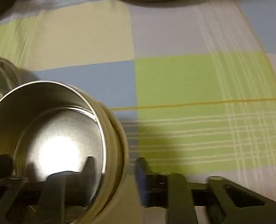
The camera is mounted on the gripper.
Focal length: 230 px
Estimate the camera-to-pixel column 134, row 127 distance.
Around 25.0 centimetres.
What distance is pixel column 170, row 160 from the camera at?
Somewhere near 22.8 centimetres.
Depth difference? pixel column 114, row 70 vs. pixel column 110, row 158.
16.6 centimetres more distance.
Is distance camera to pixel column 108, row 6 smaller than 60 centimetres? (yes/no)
Yes.
